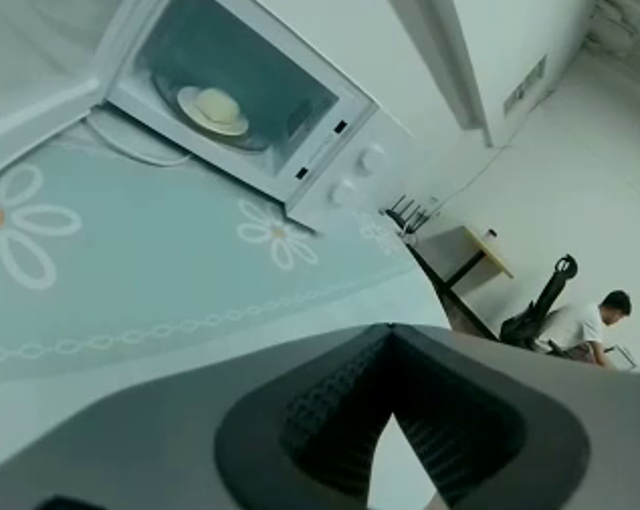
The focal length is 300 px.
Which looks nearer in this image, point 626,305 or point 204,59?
point 204,59

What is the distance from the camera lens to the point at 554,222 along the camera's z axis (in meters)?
2.360

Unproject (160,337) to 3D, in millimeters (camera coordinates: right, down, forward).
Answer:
(-144, 78, 278)

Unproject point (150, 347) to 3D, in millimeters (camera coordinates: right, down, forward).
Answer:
(-147, 84, 265)

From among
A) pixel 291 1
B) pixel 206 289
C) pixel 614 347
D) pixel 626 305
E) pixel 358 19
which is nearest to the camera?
pixel 206 289

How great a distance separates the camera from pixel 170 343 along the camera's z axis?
0.923 ft

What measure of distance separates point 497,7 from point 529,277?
2453 millimetres

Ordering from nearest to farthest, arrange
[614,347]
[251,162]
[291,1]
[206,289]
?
[206,289]
[251,162]
[291,1]
[614,347]

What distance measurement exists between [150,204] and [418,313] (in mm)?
531

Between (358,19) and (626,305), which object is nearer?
(358,19)

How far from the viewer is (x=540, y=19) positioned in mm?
1133

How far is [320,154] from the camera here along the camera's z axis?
1.625 ft

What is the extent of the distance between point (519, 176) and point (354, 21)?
8.294 ft

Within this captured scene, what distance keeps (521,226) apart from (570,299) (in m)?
0.851

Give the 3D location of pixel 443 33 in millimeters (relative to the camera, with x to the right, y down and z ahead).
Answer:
(552, -1040, 1099)

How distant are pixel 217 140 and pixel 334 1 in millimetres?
684

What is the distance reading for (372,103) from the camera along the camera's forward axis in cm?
43.2

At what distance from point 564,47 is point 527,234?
183.0 centimetres

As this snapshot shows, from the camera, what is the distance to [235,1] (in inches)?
12.38

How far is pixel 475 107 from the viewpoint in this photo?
1.804 metres

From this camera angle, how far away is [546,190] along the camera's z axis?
2.385m

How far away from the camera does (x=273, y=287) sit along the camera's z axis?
425mm
